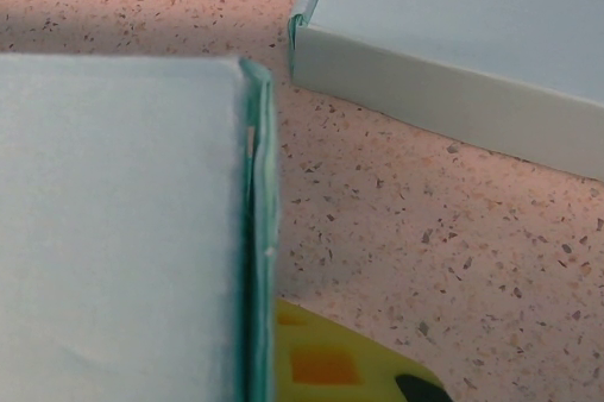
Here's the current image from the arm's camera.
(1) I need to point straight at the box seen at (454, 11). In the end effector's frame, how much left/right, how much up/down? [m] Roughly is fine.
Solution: It's 0.07 metres right and 0.05 metres up in the gripper's frame.
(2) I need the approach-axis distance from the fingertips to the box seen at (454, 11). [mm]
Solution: About 91 millimetres, forward only.
